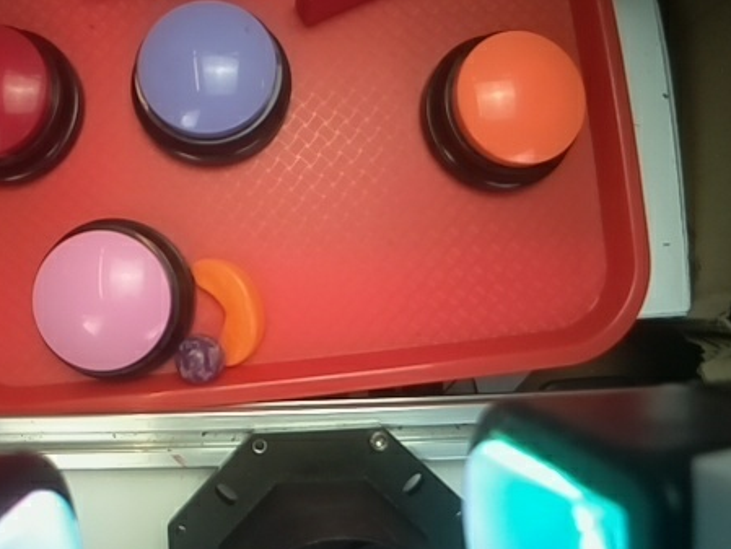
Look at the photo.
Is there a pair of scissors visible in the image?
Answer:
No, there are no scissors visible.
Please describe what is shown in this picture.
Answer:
A camera mounted by a gripper looks down on a red tray holding several dome-shaped push buttons with black bases, a curved orange object and a small purple ball.
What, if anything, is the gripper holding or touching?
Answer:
Nothing visible.
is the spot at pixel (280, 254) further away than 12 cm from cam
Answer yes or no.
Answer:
Yes.
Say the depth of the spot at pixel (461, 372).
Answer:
31 cm.
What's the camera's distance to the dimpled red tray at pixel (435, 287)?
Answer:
32 cm.
